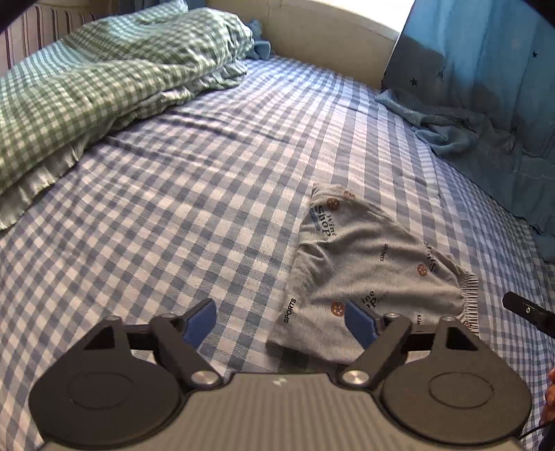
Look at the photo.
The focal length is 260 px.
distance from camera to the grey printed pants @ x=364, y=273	28.8 centimeters
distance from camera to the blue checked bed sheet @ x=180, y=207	32.1 centimeters
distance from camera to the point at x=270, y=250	31.2 centimeters
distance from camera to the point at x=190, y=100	49.9 centimeters
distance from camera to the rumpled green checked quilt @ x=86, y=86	29.0 centimeters
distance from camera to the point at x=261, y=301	27.1 centimeters
